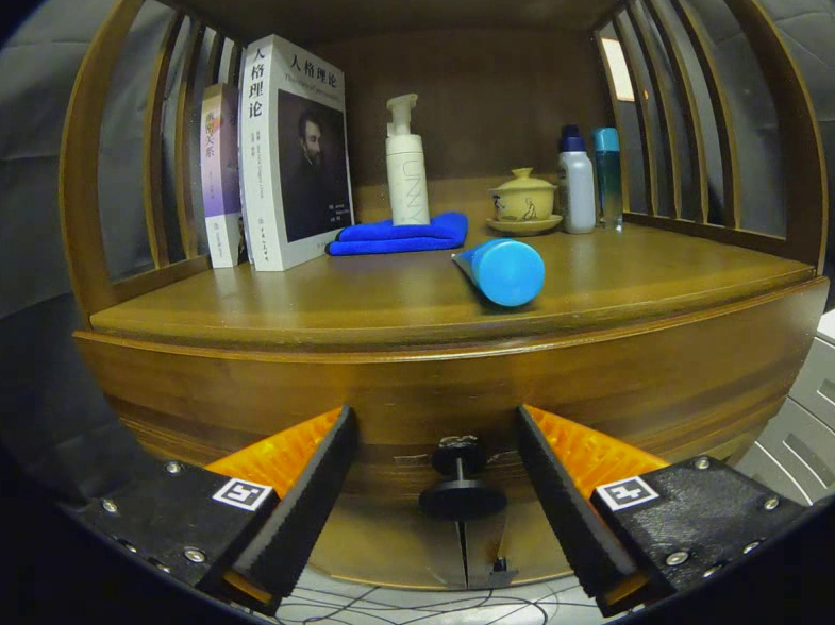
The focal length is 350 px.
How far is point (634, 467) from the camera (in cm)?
7.8
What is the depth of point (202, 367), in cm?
13.7
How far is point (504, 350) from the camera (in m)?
0.135
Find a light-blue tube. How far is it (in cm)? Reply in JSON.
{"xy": [504, 265], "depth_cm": 15.7}
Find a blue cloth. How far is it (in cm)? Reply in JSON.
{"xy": [367, 238], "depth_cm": 34.0}
